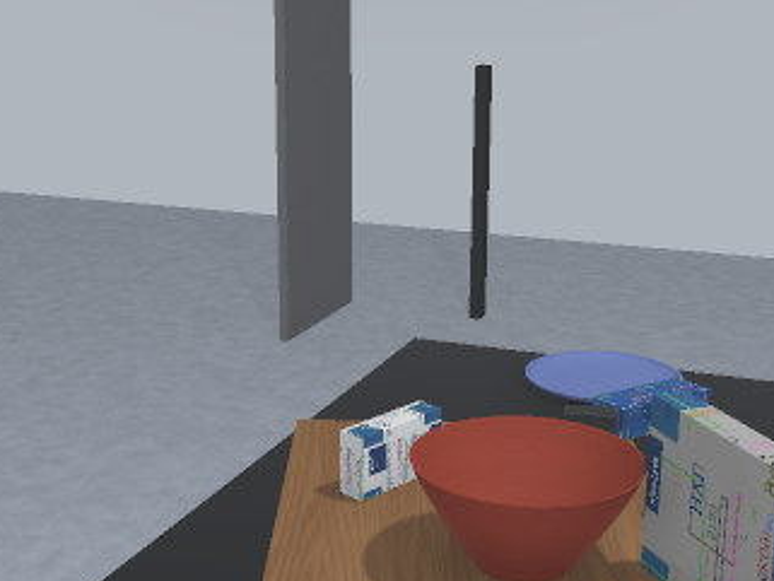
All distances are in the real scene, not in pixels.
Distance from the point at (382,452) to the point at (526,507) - 23 cm
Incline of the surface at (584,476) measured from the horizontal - 59°
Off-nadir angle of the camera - 75°
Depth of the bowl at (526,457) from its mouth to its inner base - 8 cm
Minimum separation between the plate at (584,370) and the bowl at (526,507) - 26 cm
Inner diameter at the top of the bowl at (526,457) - 17 cm
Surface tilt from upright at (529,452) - 29°
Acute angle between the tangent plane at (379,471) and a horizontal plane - 90°
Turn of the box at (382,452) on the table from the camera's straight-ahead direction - 43°
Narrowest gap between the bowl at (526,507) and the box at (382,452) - 8 cm
